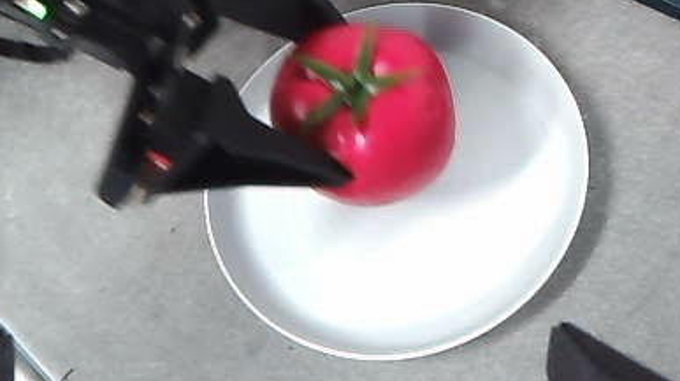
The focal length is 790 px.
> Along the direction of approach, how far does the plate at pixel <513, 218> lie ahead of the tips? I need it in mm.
approx. 225 millimetres
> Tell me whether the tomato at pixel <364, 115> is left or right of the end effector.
right
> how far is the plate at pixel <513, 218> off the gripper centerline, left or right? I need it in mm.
right by 106 millimetres
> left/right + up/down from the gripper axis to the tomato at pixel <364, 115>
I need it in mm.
right by 31 millimetres and down by 21 millimetres
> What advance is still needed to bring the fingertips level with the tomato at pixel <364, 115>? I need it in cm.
approx. 18.4 centimetres
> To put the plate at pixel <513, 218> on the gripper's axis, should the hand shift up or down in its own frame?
down
